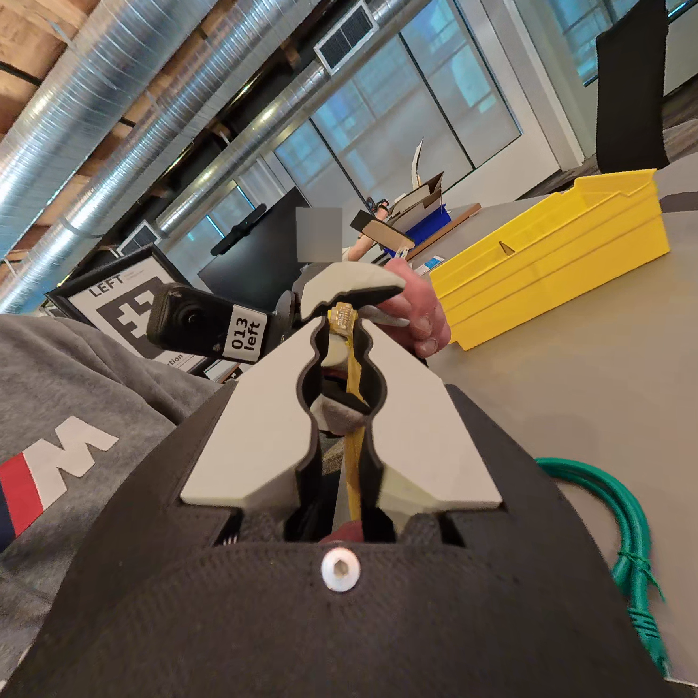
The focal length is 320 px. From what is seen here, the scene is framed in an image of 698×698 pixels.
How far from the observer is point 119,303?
0.692 m

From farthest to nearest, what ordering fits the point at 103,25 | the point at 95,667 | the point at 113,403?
the point at 103,25 > the point at 113,403 > the point at 95,667

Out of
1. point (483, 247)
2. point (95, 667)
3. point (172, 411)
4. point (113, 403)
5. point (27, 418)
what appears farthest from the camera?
point (483, 247)

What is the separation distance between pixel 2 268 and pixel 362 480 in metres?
5.483

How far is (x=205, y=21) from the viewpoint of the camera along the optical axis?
2779 millimetres

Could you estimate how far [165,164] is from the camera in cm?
328.2

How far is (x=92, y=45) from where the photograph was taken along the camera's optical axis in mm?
2070

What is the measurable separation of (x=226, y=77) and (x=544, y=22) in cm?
379.6

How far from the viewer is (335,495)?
1.402 ft

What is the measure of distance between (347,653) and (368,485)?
0.036m

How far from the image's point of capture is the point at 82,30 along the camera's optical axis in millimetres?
2052

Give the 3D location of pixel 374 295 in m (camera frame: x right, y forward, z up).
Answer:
(0.011, 0.143, 0.024)

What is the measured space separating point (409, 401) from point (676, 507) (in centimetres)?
21.7

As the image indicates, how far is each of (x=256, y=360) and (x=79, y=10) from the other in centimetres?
352.2

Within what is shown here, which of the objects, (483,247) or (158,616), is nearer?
(158,616)

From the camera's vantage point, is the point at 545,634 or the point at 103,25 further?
the point at 103,25

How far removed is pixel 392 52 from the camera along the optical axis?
432.1 cm

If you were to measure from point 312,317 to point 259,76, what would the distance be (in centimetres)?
484.9

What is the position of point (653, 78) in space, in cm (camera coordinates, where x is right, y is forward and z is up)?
(77.1, 84.4, 68.6)

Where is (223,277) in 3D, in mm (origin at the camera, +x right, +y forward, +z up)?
(-1626, 4059, 909)

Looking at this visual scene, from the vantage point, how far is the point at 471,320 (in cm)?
47.9

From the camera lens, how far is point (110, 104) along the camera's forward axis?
2.383 meters

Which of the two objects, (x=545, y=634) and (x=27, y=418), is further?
(x=27, y=418)
